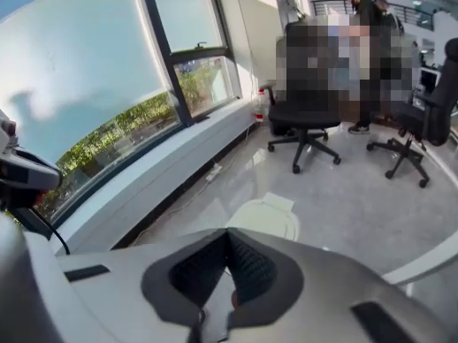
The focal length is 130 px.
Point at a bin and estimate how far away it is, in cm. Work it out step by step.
Position in the image: (263, 218)
Edges: (239, 207), (299, 220)
Size in the image = √((299 − 239)² + (220 − 207)²) = 61 px
Actual size ≈ 19.9 cm
Distance = focal length × actual size ÷ size in the image = 130 × 19.9 ÷ 61 = 42.4 cm
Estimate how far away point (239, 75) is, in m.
1.56
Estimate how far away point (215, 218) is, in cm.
86.8
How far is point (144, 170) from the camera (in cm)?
83.6
